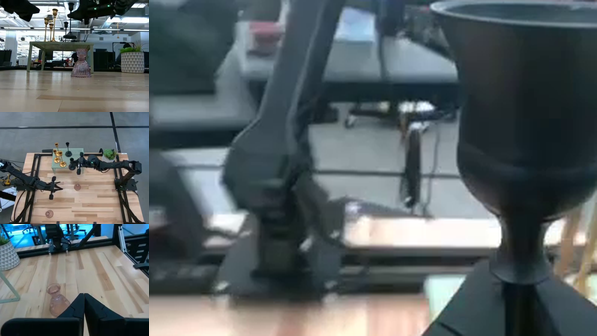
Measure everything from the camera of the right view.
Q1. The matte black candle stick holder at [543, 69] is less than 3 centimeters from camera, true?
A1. No

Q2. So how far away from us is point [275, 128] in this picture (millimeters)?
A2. Looks like 496 millimeters.

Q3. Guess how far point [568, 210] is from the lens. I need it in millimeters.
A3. Close to 85 millimeters.

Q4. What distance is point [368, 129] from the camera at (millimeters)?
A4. The depth is 3593 millimeters.

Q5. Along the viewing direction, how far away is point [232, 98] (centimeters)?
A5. Roughly 100.9 centimeters from the viewpoint.

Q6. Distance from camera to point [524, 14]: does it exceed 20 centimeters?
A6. No

